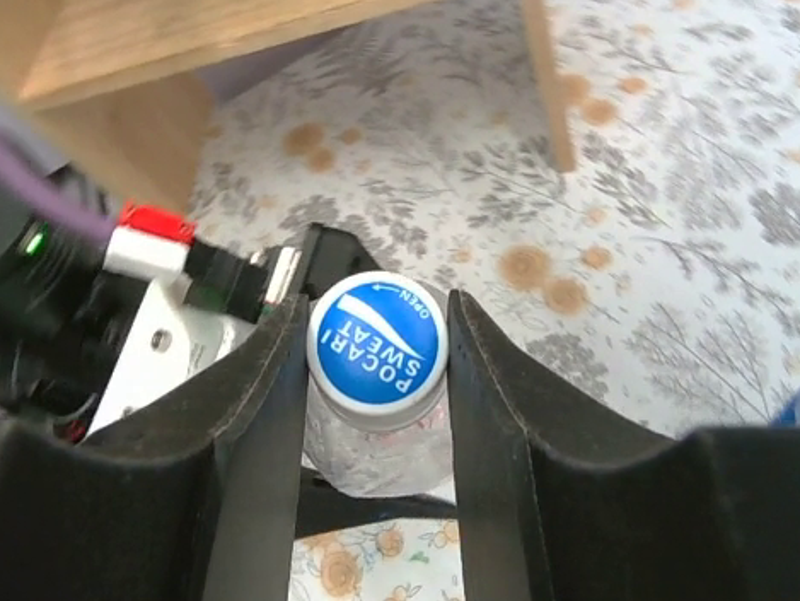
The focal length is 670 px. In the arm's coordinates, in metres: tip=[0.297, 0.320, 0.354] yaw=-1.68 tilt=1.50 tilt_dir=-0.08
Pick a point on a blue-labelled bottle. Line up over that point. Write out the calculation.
Blue-labelled bottle: pixel (376, 344)
Going straight down, the gripper lands at: (568, 557)
Gap right in the image ≈ 0.009 m (measured parallel to the ground, though from here the point appears left of the landing spot)
Gap up in the image ≈ -0.021 m (measured parallel to the ground, though from here the point appears above the landing spot)
Image right, in the arm's axes = (cos(yaw), sin(yaw)) = (cos(-1.68), sin(-1.68)) = (-0.109, -0.994)
Image up, in the arm's axes = (-sin(yaw), cos(yaw)) = (0.994, -0.109)
Move = gap right × image right + gap up × image up = 0.009 × (-0.109, -0.994) + (-0.021) × (0.994, -0.109) = (-0.022, -0.007) m
New position = tip + move = (0.297, 0.320) + (-0.022, -0.007) = (0.275, 0.313) m
Length of the move = √((-0.022)² + (-0.007)²) = 0.023 m
Already lined up (within 0.02 m)? 0.023 ≥ 0.02, so no
